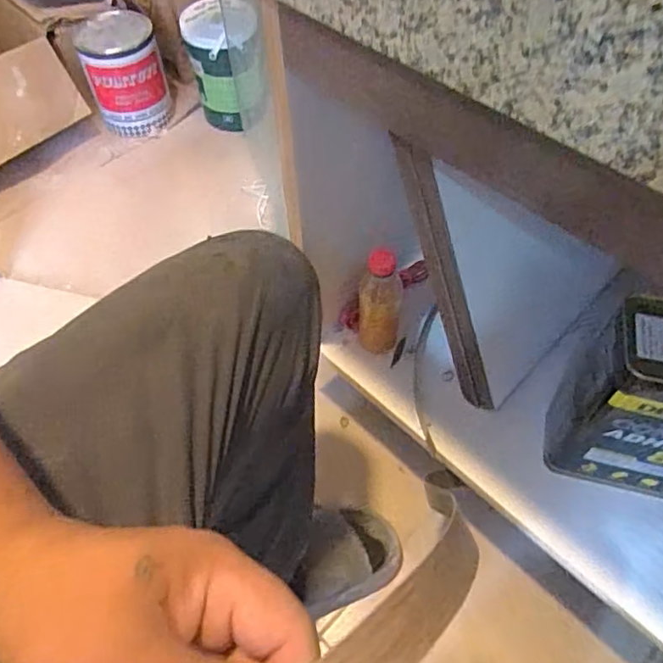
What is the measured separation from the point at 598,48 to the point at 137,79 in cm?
114.9

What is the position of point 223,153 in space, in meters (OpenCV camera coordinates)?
(-0.241, -0.396, 1.287)

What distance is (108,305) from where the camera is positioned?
0.439 metres

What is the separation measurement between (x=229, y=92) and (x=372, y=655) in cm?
119.7

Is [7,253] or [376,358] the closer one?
[376,358]

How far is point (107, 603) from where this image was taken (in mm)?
194

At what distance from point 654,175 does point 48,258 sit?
120.3 cm

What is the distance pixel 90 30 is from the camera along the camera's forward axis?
118.0 cm

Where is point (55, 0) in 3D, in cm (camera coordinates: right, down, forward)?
(-61.2, -73.4, 127.0)

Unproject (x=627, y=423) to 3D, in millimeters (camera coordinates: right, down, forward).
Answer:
(274, 85, 543)

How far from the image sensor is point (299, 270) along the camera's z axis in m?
0.463

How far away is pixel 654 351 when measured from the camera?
0.497 meters

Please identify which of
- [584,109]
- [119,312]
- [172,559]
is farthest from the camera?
[119,312]

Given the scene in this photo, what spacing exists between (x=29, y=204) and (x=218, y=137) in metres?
0.417

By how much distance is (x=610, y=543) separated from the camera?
65.5 cm

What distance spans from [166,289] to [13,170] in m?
0.960

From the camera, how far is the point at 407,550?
76.4 cm

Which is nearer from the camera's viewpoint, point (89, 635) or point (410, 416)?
point (89, 635)

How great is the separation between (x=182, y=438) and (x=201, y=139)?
1041mm

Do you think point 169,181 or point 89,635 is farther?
point 169,181

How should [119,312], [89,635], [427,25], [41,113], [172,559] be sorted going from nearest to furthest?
1. [89,635]
2. [172,559]
3. [427,25]
4. [119,312]
5. [41,113]

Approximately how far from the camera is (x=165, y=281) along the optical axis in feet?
1.438

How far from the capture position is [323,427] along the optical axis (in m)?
0.892
